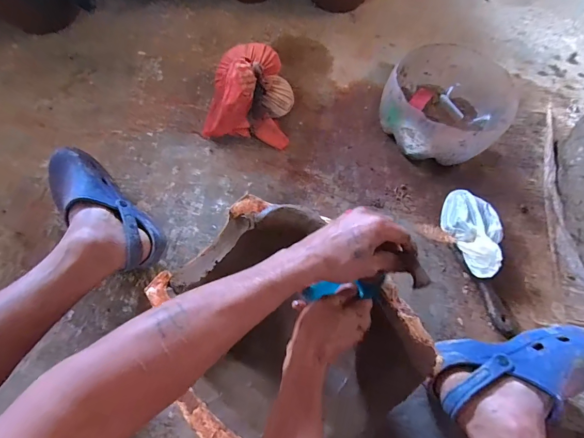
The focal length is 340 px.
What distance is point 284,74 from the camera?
795 mm

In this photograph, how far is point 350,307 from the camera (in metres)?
0.42

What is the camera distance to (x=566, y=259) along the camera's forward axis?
0.68 meters

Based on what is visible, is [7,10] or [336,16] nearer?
[7,10]

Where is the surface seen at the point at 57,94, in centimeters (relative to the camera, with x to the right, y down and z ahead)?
(-52.0, -27.6, 70.7)

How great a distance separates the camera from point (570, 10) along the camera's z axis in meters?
1.07

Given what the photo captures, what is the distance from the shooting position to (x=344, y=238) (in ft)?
1.22

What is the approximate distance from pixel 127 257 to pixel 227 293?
0.914ft

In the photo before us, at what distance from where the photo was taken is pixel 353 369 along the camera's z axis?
496 mm

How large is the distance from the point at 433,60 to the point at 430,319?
559 mm

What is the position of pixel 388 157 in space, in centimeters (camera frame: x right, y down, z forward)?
(20.6, -13.3, 75.2)

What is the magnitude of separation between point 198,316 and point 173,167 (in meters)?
0.46

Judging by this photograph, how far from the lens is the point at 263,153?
715mm

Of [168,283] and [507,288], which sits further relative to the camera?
[507,288]

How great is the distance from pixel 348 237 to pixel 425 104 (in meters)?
0.55

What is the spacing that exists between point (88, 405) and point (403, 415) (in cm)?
46.4

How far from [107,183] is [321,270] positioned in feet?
1.38

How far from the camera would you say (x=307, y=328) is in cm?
38.8

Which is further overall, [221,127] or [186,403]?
[221,127]

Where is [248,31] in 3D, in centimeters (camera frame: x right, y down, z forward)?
(-11.6, -48.6, 86.8)

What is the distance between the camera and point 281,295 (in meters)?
0.34

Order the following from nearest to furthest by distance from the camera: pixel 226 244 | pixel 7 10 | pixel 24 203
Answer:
pixel 226 244 → pixel 24 203 → pixel 7 10

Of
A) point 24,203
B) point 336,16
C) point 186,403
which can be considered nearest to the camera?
point 186,403
